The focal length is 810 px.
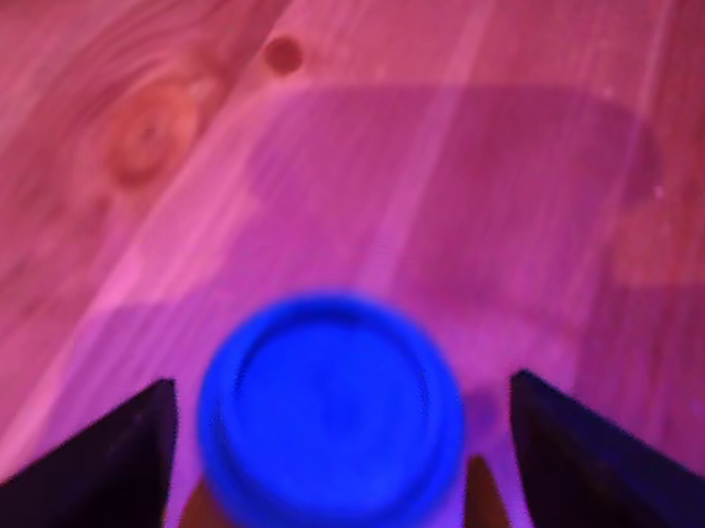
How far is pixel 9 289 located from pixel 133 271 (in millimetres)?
24

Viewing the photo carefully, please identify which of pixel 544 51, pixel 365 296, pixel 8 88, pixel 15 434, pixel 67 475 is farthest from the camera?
pixel 544 51

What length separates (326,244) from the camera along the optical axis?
0.171m

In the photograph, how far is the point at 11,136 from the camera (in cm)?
17.9

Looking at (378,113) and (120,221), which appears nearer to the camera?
(120,221)

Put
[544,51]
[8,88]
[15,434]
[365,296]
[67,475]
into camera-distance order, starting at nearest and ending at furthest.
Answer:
[67,475], [15,434], [365,296], [8,88], [544,51]

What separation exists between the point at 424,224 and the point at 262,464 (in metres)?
0.086

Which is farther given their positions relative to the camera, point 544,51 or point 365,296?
point 544,51

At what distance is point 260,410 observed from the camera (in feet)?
0.350

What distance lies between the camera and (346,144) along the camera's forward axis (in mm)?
187

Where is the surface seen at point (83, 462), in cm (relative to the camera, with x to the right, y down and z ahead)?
(-3.3, 2.4, 9.8)

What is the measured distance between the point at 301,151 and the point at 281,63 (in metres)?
0.029

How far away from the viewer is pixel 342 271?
0.168m

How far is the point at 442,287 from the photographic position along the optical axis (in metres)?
0.168

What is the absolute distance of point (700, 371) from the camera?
16.3 centimetres

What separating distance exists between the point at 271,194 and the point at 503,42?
7.9 cm

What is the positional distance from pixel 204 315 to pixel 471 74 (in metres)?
0.094

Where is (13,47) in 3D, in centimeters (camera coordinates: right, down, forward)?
(-8.4, -5.4, 19.4)

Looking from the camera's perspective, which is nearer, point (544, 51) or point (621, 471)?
point (621, 471)

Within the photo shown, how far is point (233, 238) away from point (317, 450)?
74mm

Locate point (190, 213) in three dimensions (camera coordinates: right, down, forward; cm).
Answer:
(-3.5, -1.1, 17.2)

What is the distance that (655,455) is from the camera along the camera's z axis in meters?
0.101

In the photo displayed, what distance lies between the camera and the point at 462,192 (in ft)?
0.597
